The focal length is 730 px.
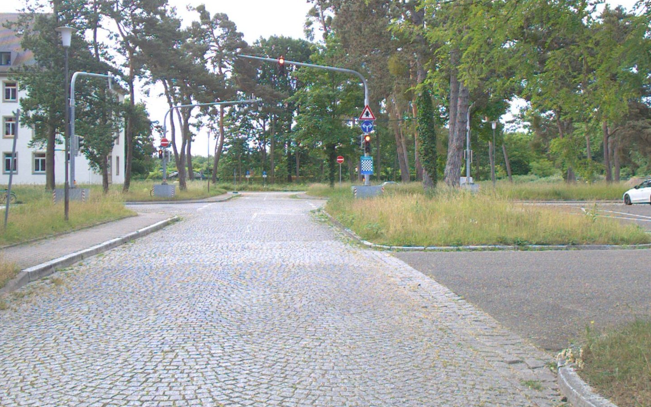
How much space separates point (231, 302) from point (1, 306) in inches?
112

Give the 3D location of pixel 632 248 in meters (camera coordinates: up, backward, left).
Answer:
(-0.93, -16.09, -6.69)

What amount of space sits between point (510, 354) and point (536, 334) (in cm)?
86

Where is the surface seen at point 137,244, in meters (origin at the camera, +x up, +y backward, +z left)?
(-0.96, -17.79, 4.62)

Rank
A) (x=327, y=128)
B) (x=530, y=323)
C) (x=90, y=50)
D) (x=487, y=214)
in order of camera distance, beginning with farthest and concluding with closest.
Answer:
(x=327, y=128) > (x=90, y=50) > (x=487, y=214) > (x=530, y=323)

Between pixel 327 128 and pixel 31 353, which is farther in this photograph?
pixel 327 128

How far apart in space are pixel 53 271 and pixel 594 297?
8695 millimetres

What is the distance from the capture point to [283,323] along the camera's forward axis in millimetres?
7742

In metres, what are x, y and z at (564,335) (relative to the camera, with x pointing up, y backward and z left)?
(-1.28, -7.54, -2.44)

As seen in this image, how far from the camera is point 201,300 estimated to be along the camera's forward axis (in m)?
9.06

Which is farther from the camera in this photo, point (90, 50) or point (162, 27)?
point (162, 27)

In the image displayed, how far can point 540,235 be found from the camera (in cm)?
1700

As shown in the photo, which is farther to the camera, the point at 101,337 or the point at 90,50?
the point at 90,50

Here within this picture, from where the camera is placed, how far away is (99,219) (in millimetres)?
23472

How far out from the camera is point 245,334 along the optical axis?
7.12 metres

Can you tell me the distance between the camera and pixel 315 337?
7.09 m

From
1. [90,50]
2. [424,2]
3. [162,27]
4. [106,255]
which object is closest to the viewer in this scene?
[424,2]

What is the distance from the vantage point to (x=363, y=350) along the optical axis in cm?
656

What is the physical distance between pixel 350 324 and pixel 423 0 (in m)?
3.98

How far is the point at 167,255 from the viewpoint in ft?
48.5

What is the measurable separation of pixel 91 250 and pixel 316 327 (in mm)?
9056

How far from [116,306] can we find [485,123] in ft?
201

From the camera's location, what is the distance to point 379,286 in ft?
34.9
